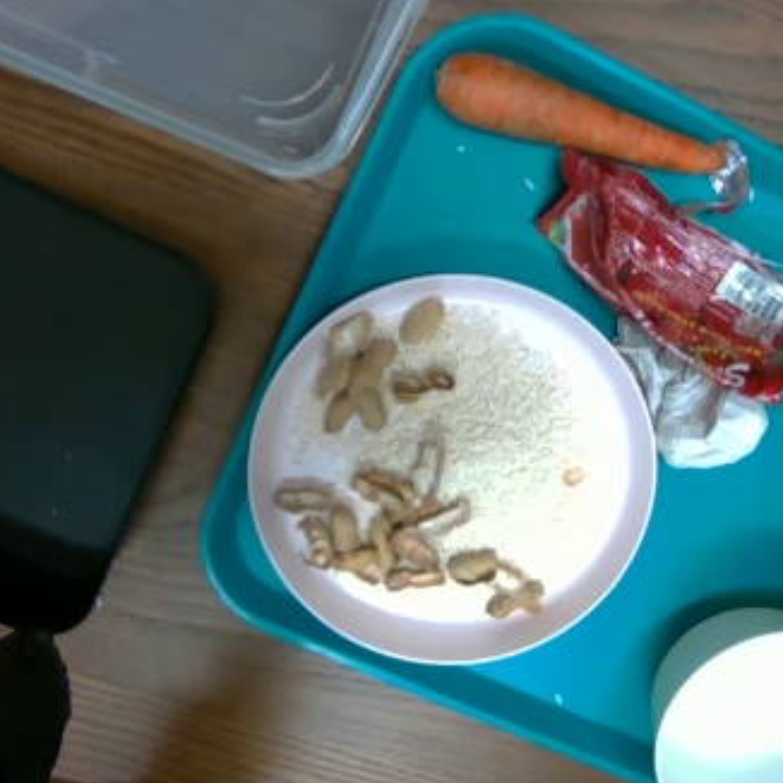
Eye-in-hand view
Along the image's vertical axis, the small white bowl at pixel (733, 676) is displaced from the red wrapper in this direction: down.
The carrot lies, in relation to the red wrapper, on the left side of it in the image.
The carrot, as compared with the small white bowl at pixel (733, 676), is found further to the left in the image.
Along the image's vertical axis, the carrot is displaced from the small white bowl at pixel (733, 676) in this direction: up.
